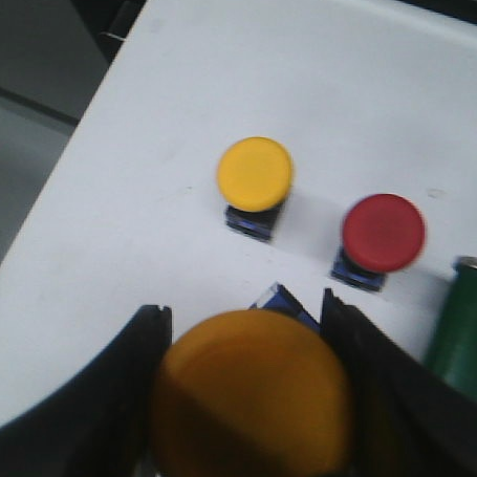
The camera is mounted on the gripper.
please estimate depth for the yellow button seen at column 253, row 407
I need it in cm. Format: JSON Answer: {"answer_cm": 9.4}
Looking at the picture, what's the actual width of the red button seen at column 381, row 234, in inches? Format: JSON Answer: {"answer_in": 1.5}
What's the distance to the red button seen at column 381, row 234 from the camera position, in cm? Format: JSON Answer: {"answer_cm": 23.6}
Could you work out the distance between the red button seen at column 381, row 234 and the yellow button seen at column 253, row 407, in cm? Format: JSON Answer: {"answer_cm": 15.7}
